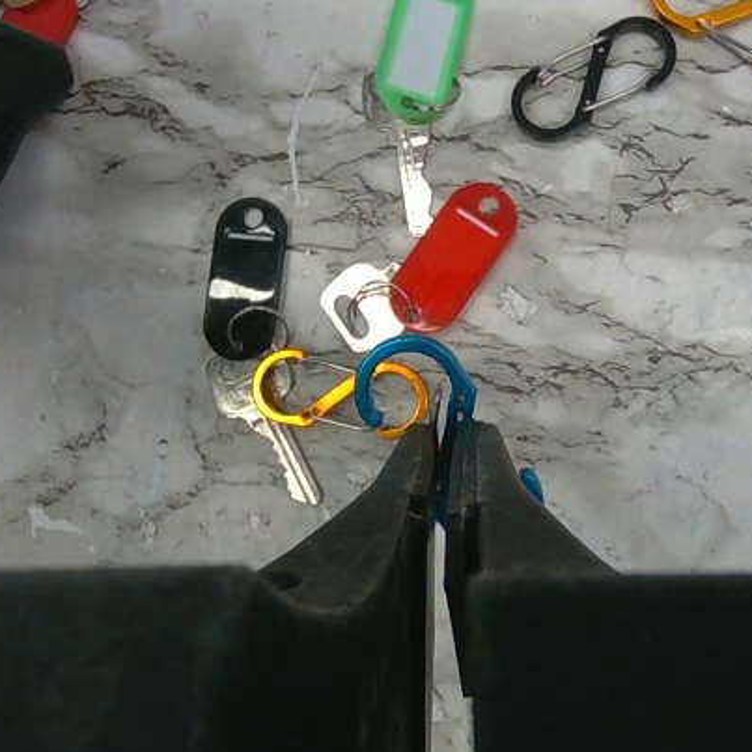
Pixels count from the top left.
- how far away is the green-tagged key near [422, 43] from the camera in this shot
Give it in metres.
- 0.212 metres
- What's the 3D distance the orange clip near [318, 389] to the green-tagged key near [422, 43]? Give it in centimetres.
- 10.5 centimetres
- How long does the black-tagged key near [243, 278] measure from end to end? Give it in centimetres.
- 4.8 centimetres
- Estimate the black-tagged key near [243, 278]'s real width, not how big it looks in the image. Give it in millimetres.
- 22 millimetres
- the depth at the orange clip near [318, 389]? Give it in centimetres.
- 21.9 centimetres
